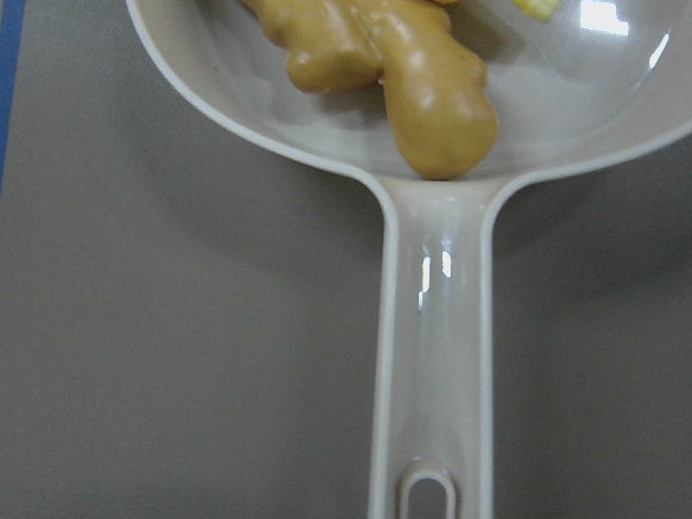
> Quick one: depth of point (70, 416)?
0.233 m
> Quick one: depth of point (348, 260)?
0.224 m
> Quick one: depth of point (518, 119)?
0.217 m
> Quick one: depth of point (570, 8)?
0.216 m
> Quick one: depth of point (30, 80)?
0.232 m
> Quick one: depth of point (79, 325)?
0.232 m
